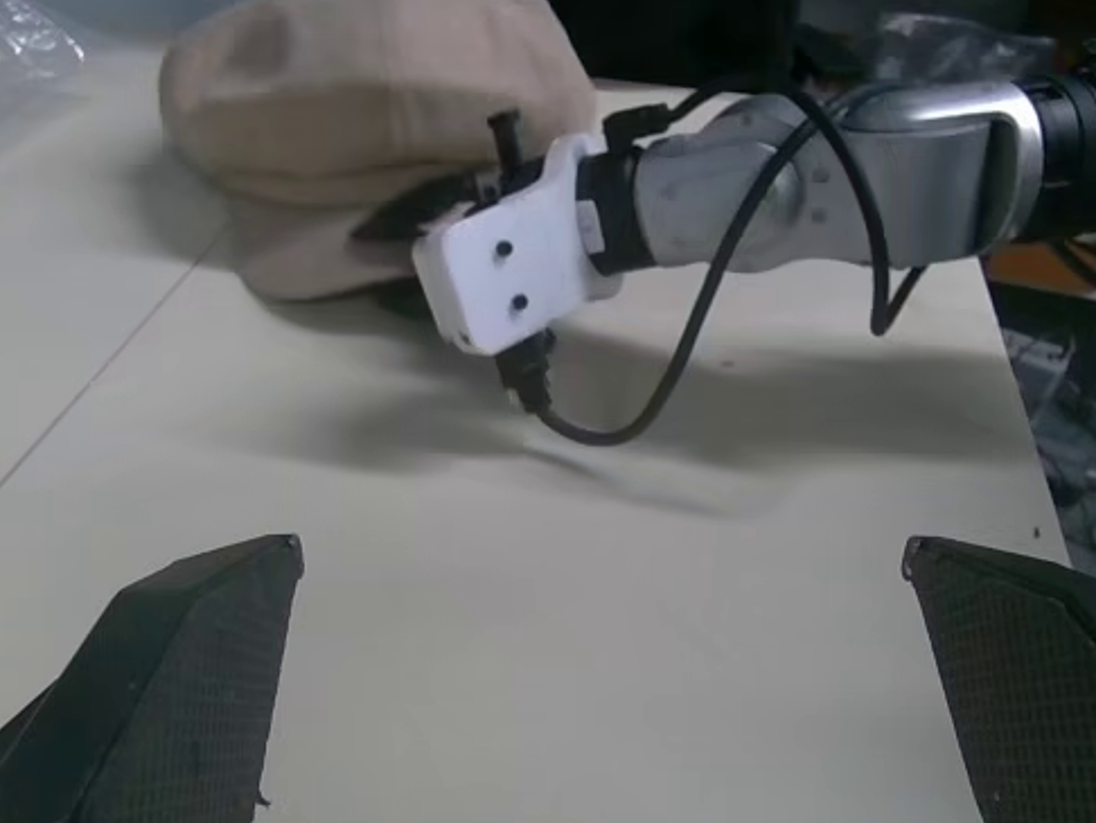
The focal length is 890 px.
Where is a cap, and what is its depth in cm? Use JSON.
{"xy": [321, 100], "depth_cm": 39.5}
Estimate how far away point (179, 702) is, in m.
0.070
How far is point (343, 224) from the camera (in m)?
0.411
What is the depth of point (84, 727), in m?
0.062
